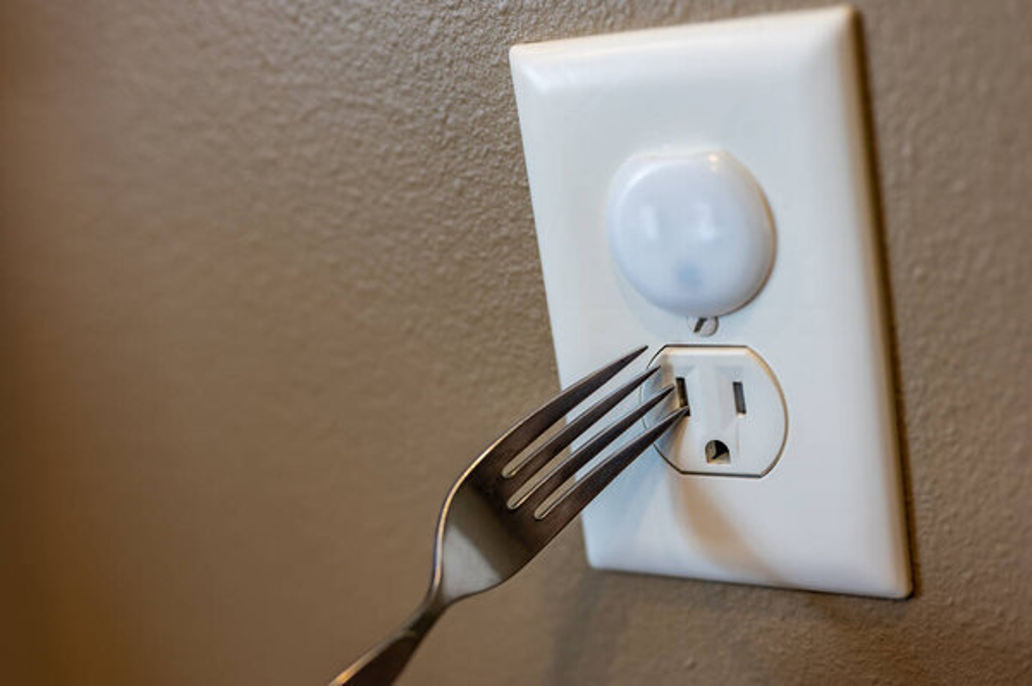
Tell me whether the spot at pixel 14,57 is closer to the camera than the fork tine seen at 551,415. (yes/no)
no
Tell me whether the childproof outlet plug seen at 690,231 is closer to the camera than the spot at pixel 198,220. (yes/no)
yes
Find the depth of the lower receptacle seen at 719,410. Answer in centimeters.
about 32.0 cm
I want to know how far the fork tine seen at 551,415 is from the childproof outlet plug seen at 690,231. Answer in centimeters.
about 4.6 cm
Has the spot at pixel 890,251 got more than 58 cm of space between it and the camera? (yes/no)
no
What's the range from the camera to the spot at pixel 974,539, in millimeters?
about 315 mm
